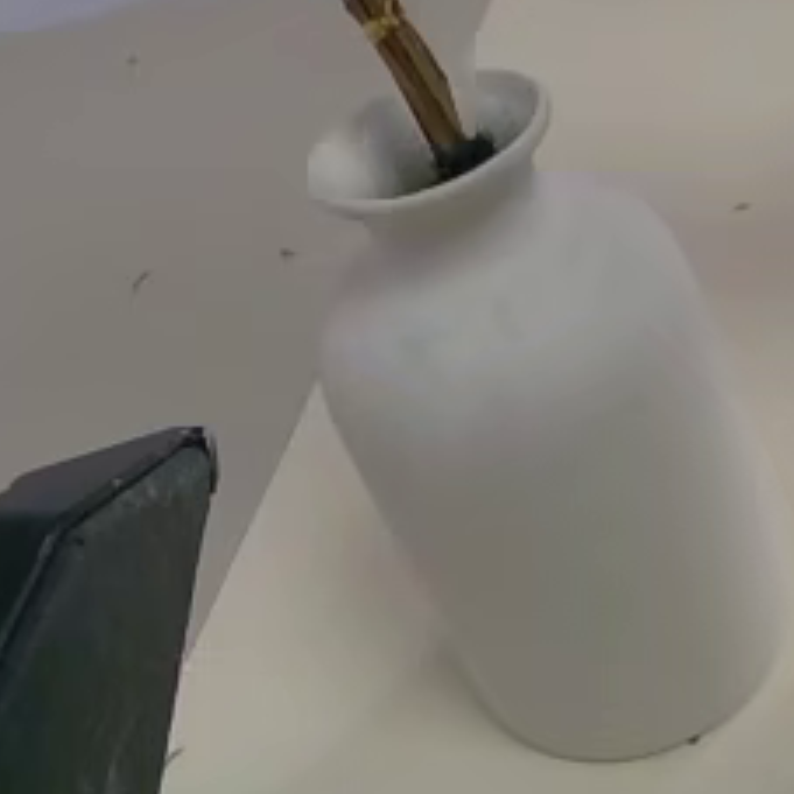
### Work out how long the rounder matte white ceramic vase at (526, 386) is. Measure in centimetres.
15.4 centimeters

### In the real world, how wide is the rounder matte white ceramic vase at (526, 386)? Measure in centimetres.
7.8 centimeters

